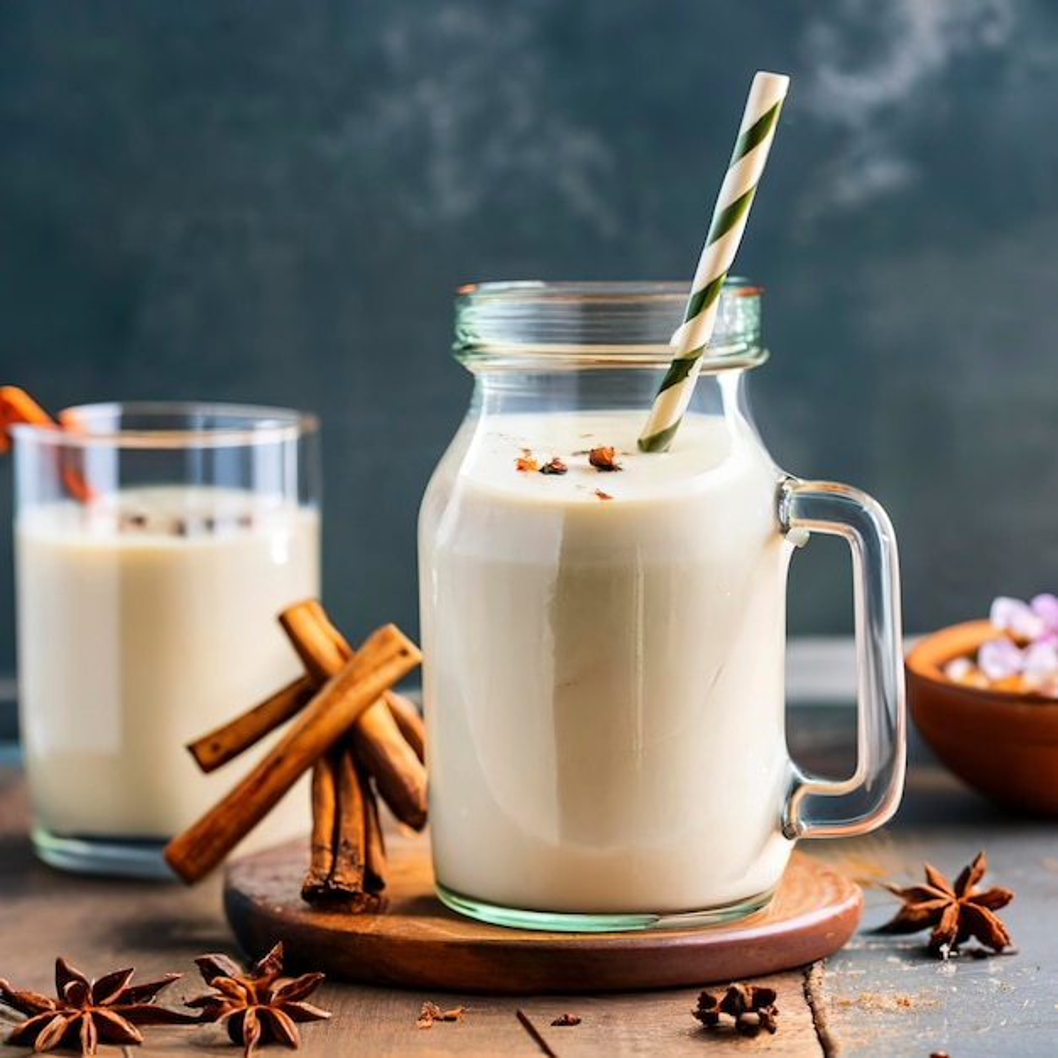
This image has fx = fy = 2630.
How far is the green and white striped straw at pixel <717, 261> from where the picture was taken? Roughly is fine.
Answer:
About 52 cm from the camera.
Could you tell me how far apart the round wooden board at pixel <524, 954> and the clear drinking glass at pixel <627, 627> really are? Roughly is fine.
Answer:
~7 cm
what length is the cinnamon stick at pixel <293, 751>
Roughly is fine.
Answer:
close to 8 cm
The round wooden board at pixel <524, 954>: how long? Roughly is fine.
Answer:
I'd put the round wooden board at pixel <524, 954> at 13 cm.
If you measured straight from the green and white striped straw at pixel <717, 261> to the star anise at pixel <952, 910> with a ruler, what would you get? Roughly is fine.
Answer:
It comes to 16 cm.
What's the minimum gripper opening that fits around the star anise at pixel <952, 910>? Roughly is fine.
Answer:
3 cm wide.
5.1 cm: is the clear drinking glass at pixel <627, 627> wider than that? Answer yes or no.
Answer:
Yes
